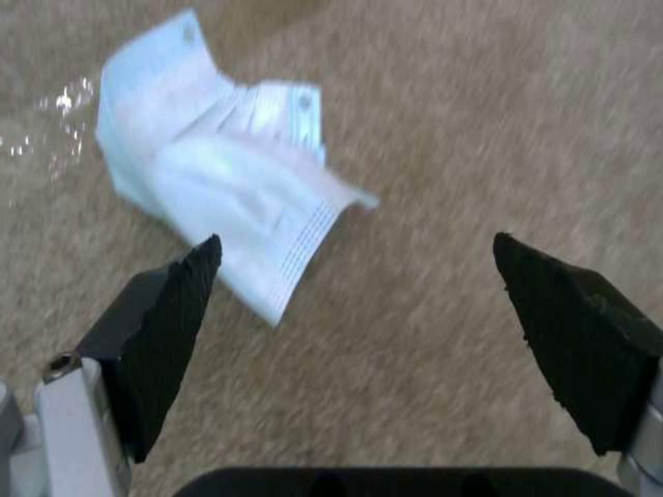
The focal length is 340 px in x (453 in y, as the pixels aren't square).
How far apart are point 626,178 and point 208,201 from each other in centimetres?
25.2

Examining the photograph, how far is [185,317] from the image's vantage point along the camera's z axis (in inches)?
3.86

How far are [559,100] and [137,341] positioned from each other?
0.282 meters

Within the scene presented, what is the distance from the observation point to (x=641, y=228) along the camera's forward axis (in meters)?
0.200

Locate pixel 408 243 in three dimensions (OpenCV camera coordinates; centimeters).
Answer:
(3.9, -0.2, 17.4)

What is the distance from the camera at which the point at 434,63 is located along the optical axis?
0.239 m

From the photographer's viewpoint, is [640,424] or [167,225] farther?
[167,225]

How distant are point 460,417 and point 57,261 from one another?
181mm

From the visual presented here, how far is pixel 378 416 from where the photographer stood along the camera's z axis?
5.43 inches

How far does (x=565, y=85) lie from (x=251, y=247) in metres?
0.250

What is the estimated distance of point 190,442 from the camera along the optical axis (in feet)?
0.413

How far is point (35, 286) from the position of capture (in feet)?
0.462

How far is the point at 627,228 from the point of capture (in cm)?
19.8

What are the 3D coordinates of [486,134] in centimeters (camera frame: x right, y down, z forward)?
(9.8, -5.5, 21.6)

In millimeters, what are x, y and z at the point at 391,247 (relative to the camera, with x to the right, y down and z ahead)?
(30, -1, 172)

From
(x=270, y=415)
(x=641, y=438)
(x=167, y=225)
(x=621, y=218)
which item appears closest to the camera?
(x=641, y=438)

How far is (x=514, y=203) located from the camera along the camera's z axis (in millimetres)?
195

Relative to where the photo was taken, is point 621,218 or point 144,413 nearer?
point 144,413

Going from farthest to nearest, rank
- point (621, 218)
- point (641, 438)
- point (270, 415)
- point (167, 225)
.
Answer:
point (621, 218), point (167, 225), point (270, 415), point (641, 438)

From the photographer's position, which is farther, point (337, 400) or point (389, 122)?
point (389, 122)

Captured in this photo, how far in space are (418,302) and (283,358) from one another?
0.217 feet

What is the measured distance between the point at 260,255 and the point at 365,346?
5.4 cm

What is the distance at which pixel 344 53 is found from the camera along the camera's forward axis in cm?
23.1
